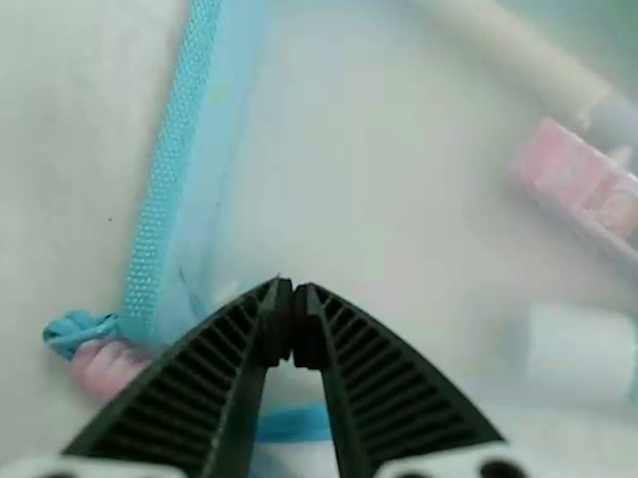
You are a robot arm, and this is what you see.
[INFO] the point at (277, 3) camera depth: 198 millimeters
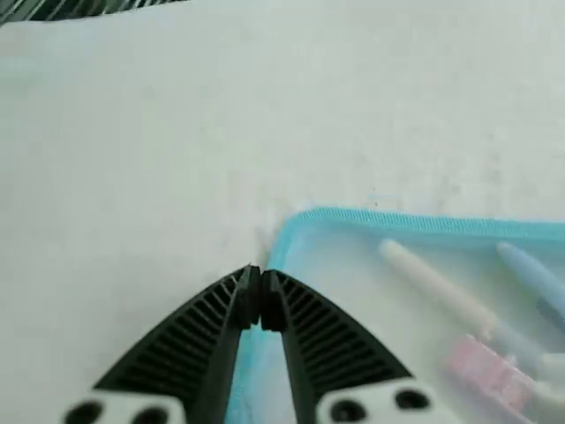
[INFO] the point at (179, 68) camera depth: 287 millimeters
